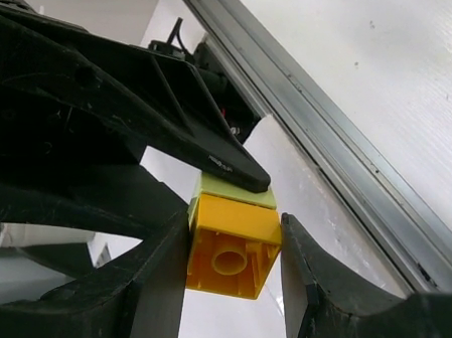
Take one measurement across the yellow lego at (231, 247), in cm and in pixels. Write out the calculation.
True span: about 4.2 cm
Edge pixels: (224, 294), (242, 189)
Span in pixels = sqrt((242 - 224)^2 + (294 - 189)^2) = 107 px
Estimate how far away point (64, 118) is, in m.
0.177
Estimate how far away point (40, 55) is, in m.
0.136
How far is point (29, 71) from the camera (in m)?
0.137
